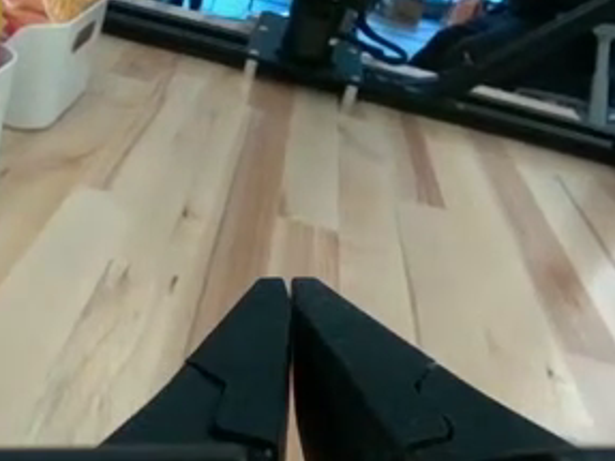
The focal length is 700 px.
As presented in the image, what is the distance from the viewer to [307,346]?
88mm

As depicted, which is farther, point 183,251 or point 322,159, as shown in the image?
point 322,159

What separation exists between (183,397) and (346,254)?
42.1 centimetres

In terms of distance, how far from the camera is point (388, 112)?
0.80m

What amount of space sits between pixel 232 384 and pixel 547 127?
0.84m

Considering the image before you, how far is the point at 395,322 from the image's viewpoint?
0.43 meters

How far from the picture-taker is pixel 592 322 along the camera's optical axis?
1.654ft

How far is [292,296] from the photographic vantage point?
0.10 metres

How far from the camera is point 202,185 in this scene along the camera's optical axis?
0.51 metres

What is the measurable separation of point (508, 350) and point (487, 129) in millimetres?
446

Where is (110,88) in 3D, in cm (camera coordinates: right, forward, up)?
(-18.5, 62.6, 13.2)

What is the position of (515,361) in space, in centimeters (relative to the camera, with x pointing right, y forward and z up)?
(12.1, 43.4, -7.7)

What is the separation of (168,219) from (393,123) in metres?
0.38

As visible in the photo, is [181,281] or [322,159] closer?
[181,281]

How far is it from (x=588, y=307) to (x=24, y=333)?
390mm

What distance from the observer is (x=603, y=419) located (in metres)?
0.41

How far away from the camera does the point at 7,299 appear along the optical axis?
1.123 ft

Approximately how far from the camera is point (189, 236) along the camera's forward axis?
44.6 centimetres

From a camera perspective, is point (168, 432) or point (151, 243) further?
point (151, 243)

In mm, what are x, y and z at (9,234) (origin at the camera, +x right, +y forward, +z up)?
(-174, 388, -3)

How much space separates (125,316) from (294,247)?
0.15 meters

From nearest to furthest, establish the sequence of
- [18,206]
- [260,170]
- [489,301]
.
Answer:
[18,206], [489,301], [260,170]

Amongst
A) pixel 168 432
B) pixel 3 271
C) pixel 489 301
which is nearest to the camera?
pixel 168 432
